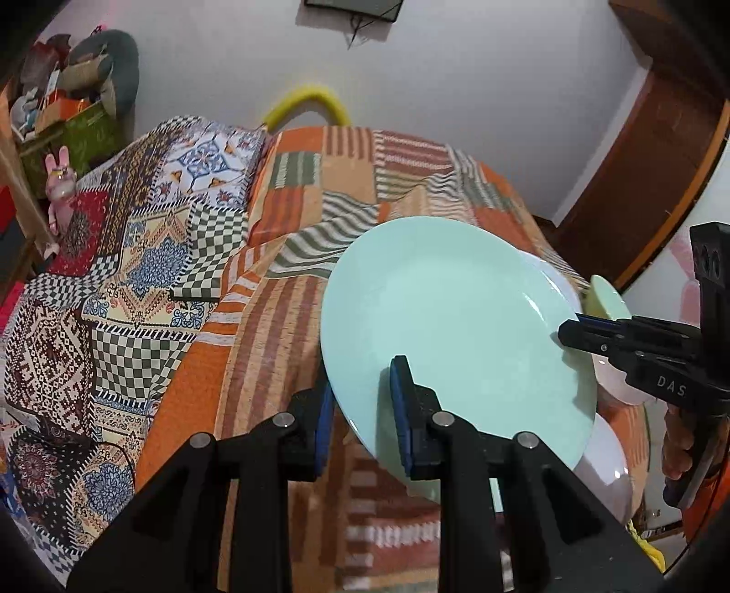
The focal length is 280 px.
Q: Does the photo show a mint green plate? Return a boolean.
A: True
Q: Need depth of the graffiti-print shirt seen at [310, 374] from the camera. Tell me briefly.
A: I can't see the graffiti-print shirt here.
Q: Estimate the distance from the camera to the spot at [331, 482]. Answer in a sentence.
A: The estimated depth of the spot at [331, 482] from the camera is 18.5 centimeters.
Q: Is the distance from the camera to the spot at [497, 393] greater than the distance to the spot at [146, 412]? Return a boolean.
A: False
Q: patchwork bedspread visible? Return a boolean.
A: True
